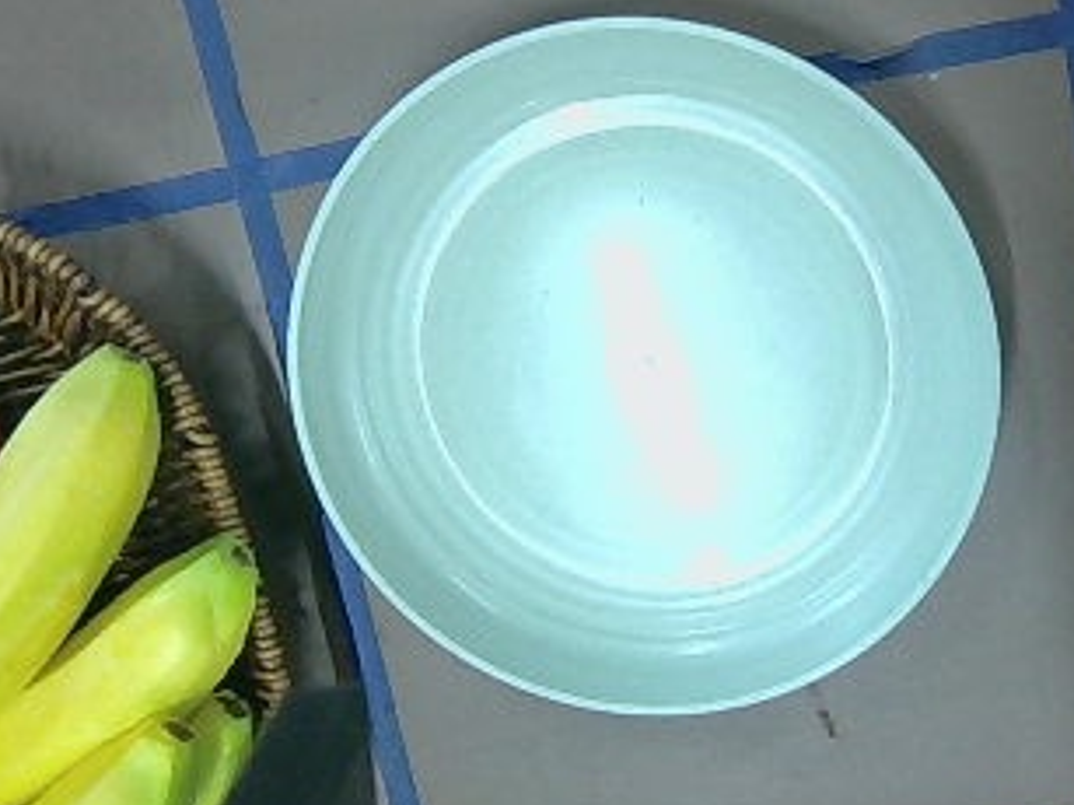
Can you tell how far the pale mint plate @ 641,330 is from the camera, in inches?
18.1
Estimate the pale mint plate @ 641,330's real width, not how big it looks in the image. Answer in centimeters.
19.6
